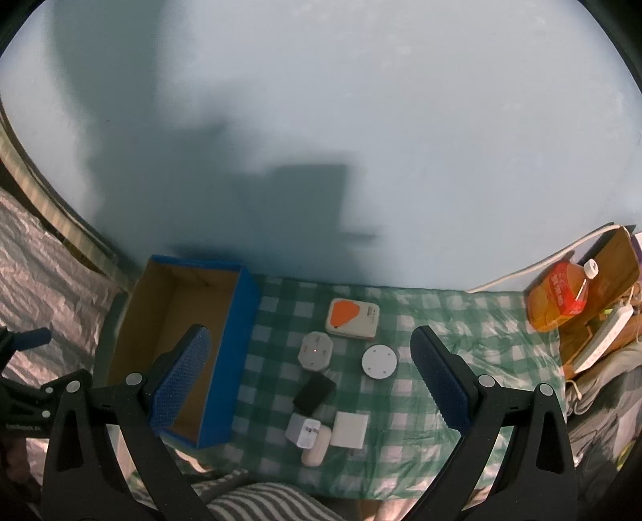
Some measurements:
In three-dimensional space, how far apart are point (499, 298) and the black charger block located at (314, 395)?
Approx. 44.3 cm
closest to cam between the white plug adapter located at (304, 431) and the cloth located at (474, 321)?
The white plug adapter
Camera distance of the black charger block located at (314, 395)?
Approx. 35.0 cm
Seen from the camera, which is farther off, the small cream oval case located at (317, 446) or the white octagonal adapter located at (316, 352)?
The white octagonal adapter
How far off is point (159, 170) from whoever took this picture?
Approx. 29.6 cm
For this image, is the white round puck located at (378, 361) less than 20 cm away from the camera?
No
